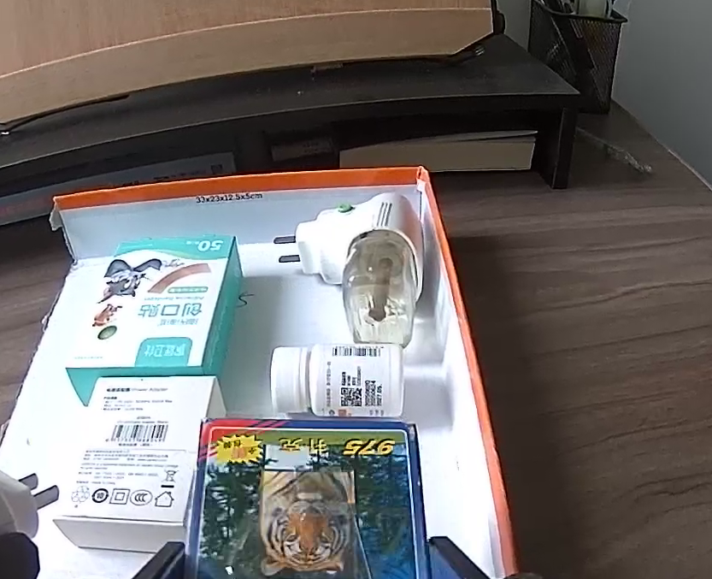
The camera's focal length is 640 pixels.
Compute the norm of the vector from the playing-card box seen at (307, 572) to the pen holder seen at (573, 27). Measure in cm. Just the number.
52.9
Compute the norm of the vector from pixel (493, 273) to pixel (157, 436). Measure in cm. Just the number.
21.8
Compute the norm of the vector from pixel (477, 446) to pixel (632, 432). Measure in cm. Just the number.
10.1
Compute the norm of the vector from pixel (238, 394) to pixel (374, 305). Measure in cm. Just the number.
7.7
distance camera the pen holder seen at (573, 27)
Measure in cm. Just the number.
51.2
How far from the camera would you say pixel (238, 394) is in cm? Just the number.
29.8
